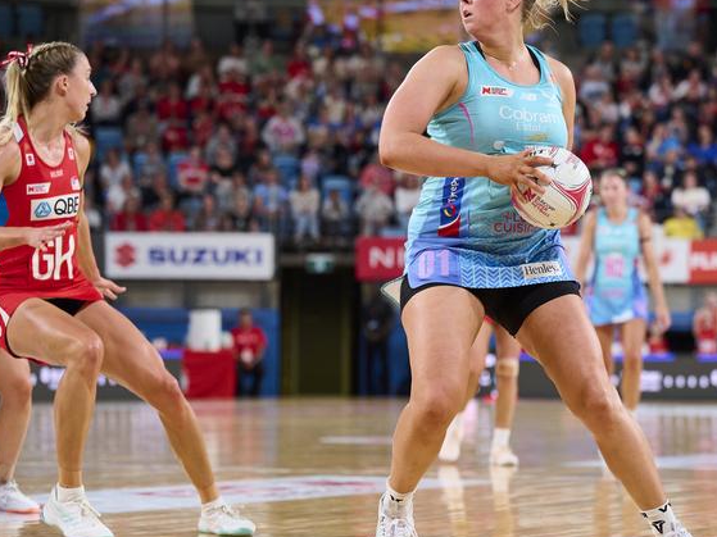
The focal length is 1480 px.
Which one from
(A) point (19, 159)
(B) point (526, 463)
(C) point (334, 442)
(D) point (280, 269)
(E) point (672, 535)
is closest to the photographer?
(E) point (672, 535)

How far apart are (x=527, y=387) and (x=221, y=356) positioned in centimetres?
444

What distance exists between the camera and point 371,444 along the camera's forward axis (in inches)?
481

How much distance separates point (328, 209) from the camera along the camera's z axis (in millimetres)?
22710

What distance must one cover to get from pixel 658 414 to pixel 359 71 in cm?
1029

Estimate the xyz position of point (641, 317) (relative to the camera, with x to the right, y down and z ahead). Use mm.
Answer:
(2170, 373, 11306)

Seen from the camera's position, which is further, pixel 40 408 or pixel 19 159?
pixel 40 408

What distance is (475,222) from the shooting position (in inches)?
208

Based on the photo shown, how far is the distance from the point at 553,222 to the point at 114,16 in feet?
69.4

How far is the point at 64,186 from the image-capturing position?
21.1 feet

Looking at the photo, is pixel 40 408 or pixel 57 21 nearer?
pixel 40 408

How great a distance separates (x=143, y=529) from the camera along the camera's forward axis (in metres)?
6.66

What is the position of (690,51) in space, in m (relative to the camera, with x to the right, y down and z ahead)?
(5.72, -3.73, 25.38)

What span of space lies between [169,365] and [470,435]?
7.39 m

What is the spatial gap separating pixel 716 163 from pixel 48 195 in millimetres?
18901

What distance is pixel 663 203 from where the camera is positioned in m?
22.4

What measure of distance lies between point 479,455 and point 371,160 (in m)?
13.2

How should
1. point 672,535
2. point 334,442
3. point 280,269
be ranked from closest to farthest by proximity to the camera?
1. point 672,535
2. point 334,442
3. point 280,269

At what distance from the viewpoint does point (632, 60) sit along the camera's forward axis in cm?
2548

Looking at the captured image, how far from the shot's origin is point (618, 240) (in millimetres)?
11448

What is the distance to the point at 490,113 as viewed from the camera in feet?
17.3

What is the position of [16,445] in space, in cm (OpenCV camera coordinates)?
(-172, 89, 744)
